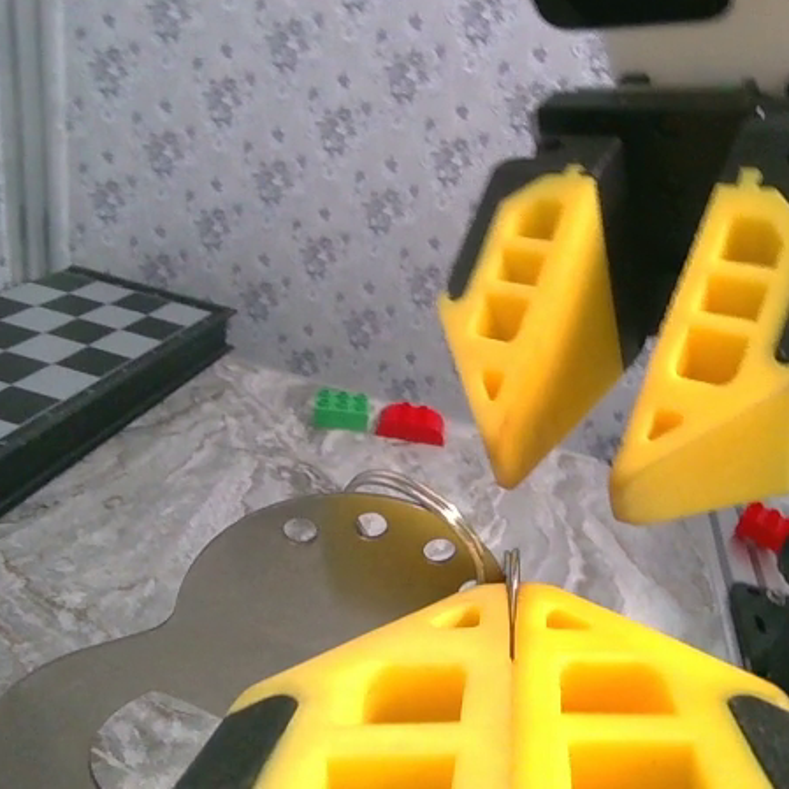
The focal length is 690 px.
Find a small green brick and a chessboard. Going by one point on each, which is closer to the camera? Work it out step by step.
Small green brick: pixel (340, 410), depth ~ 61.3 cm
Chessboard: pixel (51, 362), depth ~ 52.7 cm
Compare the depths: 52.7 < 61.3
Closer: chessboard
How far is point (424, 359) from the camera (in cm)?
74.5
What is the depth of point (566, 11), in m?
0.138
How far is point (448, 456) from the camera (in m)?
0.618
